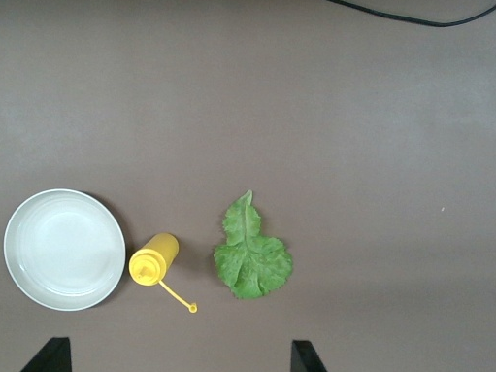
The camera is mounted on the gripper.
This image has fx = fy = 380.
Distance from the fingertips to the green lettuce leaf: 0.435 m.
Measured from the fingertips, the yellow squeeze bottle is 0.303 m away.
